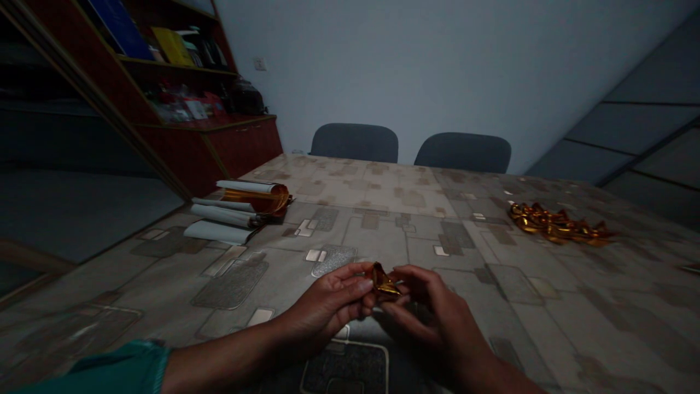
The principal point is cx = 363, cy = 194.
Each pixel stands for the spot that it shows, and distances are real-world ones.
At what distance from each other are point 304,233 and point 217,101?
1.746m

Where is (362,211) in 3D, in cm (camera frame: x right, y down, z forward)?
(-0.2, 5.5, 43.2)

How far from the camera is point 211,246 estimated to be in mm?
310

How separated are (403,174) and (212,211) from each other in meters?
0.561

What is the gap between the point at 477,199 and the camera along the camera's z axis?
1.733ft

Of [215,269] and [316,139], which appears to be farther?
[316,139]

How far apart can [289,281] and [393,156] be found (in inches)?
29.19

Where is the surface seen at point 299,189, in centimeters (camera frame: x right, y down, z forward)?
(-18.8, -2.1, 50.7)

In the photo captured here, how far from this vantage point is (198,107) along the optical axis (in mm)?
1132

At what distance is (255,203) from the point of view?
0.393 metres

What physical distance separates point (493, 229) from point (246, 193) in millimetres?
602

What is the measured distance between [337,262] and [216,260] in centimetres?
19.9

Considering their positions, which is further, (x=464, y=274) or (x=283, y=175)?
(x=283, y=175)

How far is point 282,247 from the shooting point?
1.042ft

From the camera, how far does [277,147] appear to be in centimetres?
174.9

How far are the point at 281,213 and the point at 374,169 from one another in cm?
40.9

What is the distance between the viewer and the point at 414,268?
0.190 metres

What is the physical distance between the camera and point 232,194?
406 mm

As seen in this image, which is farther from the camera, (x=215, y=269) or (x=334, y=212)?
(x=334, y=212)

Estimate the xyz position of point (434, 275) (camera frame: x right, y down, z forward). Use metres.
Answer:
(0.075, 0.112, 0.181)

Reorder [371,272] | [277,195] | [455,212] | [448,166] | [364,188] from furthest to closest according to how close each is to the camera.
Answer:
[448,166], [364,188], [455,212], [277,195], [371,272]

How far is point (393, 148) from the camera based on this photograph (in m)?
0.808

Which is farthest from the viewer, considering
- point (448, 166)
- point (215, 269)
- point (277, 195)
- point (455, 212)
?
point (448, 166)
